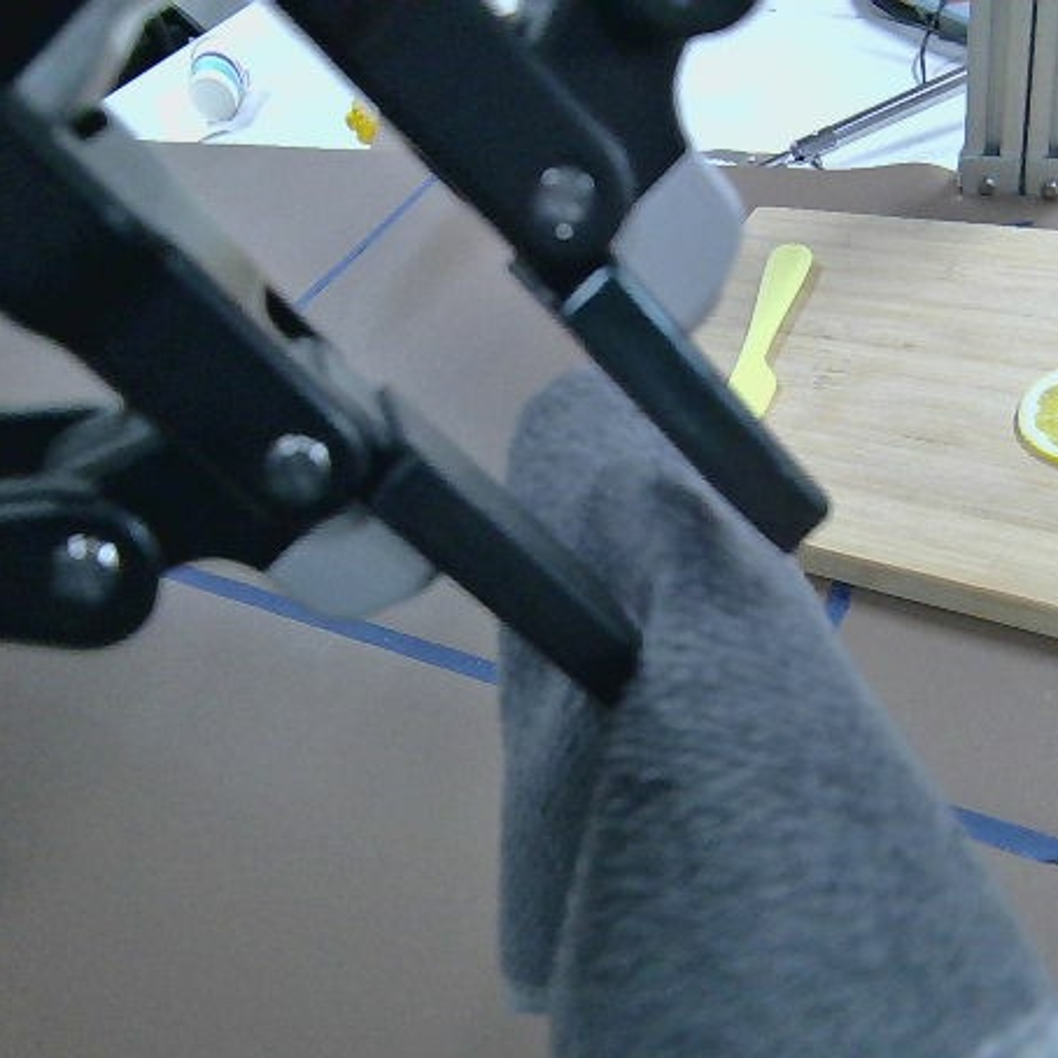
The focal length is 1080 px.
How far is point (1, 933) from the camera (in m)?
0.397
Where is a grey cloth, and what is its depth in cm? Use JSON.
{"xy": [758, 926], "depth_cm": 12.0}
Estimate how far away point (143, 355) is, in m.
0.100
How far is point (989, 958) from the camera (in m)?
0.123
